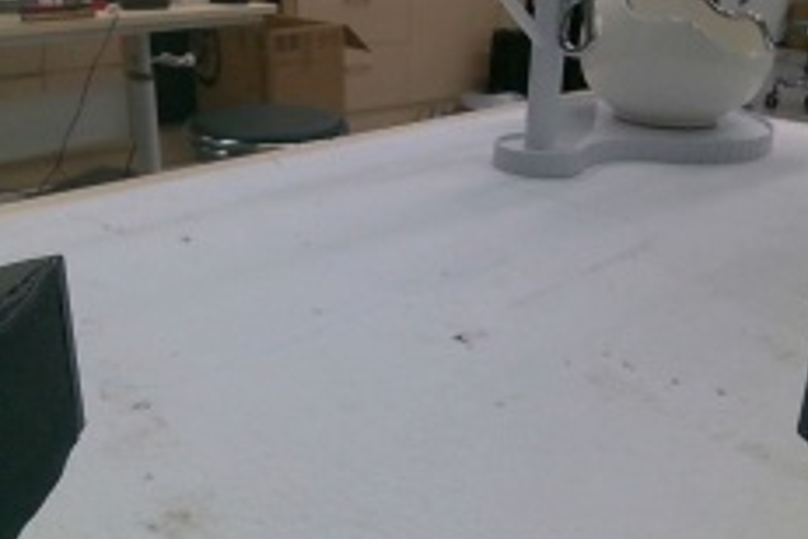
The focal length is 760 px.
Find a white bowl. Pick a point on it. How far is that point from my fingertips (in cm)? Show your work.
Where the fingertips would meet: at (433, 290), depth: about 11.2 cm
White bowl: at (680, 57), depth: about 50.6 cm
Ahead = object depth - fingertip depth = 50.6 - 11.2 = 39.4 cm
Right of the fingertips: about 20.4 cm
Down from the fingertips: about -13.3 cm
Distance = sqrt(ahead^2 + right^2 + down^2) = sqrt(39.4^2 + 20.4^2 + (-13.3)^2) = 46.3 cm
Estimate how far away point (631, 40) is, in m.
0.516
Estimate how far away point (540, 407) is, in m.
0.234
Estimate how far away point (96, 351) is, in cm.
25.7
